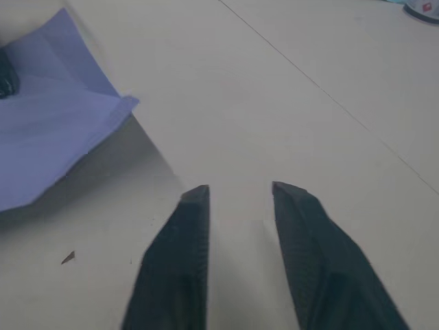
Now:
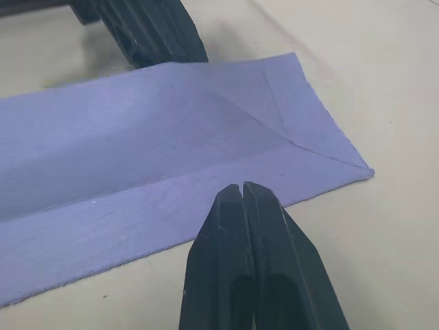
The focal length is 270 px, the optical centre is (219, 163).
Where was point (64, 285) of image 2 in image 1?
out of view
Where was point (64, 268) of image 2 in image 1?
out of view
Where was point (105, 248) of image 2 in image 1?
out of view
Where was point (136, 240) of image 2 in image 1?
out of view
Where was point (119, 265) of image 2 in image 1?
out of view
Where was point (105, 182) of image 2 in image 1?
out of view
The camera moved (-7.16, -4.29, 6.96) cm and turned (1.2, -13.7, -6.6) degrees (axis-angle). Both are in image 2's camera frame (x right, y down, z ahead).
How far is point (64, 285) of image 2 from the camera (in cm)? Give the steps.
In image 1: out of view, so can't triangulate
Estimated depth ≈ 8.7 cm
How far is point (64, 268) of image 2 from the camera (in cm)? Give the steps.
In image 1: out of view, so can't triangulate
Estimated depth ≈ 8.9 cm
